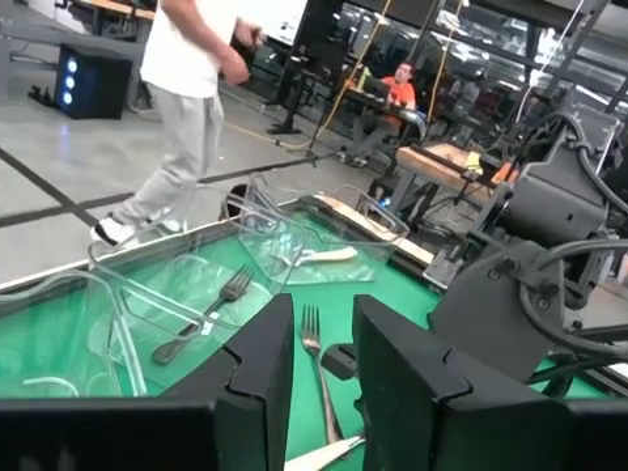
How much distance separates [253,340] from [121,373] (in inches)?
13.90

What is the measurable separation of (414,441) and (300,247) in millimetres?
636

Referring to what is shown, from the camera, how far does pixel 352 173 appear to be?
13.860 feet

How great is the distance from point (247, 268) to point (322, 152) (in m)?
3.96

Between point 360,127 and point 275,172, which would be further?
point 360,127

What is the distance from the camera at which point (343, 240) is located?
815 millimetres

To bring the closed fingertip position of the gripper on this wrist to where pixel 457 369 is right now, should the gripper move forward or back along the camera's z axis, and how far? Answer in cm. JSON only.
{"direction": "back", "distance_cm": 4.2}

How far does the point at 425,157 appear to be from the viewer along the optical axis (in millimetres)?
2041

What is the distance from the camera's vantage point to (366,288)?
27.59 inches

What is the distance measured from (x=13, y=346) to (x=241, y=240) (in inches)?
14.37

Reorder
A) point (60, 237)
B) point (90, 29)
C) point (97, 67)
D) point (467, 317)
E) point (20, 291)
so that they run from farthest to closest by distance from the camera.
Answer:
point (90, 29) > point (97, 67) > point (60, 237) > point (20, 291) > point (467, 317)

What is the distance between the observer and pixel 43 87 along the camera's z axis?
10.216ft

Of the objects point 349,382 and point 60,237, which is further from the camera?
point 60,237

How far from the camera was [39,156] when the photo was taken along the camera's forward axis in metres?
2.31

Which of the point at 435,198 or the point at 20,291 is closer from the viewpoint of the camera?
the point at 20,291

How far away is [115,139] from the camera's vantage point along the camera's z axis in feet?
9.48

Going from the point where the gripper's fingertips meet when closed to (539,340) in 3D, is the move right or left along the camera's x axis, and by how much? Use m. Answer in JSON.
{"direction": "right", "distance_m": 0.123}

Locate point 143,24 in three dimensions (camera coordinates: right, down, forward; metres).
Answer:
(-1.375, -1.698, 3.305)

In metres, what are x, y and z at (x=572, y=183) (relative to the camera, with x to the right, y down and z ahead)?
(0.175, -0.035, 0.300)

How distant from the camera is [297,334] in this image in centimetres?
52.9

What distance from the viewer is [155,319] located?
0.45 metres

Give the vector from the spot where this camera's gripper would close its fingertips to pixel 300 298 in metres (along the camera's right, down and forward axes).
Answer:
(-0.023, 0.070, 0.490)

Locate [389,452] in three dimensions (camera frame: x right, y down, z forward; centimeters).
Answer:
(1.4, 4.0, 7.9)

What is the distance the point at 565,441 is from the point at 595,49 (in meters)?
4.96

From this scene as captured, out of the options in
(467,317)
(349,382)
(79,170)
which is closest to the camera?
(467,317)

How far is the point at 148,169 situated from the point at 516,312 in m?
2.75

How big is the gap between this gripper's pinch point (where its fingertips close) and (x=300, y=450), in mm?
327
